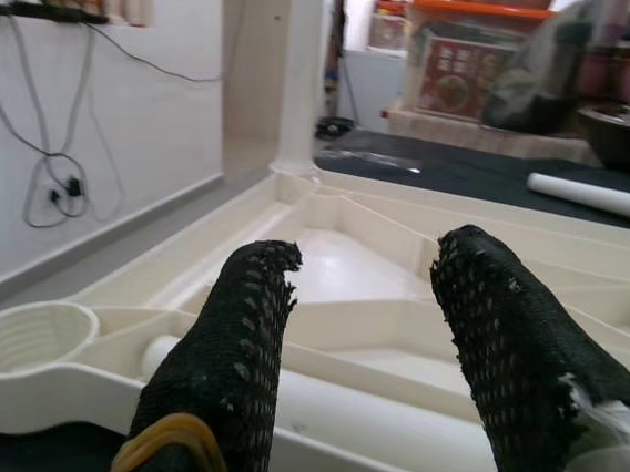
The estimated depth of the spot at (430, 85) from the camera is 104 centimetres.
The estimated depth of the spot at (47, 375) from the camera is 17 centimetres.
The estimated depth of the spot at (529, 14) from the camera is 92 centimetres.
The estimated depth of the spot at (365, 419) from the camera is 17 centimetres.
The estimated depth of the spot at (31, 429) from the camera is 17 centimetres.
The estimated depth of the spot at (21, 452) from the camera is 18 centimetres.
